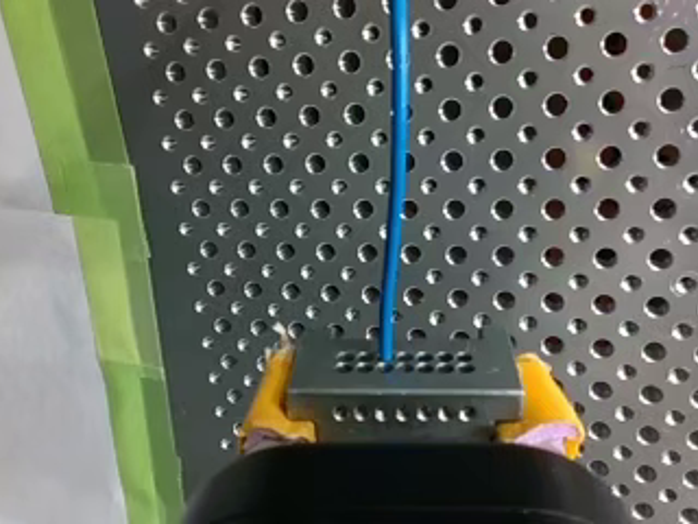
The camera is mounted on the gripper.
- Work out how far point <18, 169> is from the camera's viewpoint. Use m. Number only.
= 0.343
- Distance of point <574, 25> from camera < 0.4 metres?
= Yes
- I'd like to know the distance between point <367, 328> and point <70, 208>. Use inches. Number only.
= 6.3
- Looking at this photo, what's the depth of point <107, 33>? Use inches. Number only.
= 11.8
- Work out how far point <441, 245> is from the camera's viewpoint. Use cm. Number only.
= 27.9
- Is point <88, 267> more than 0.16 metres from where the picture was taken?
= Yes
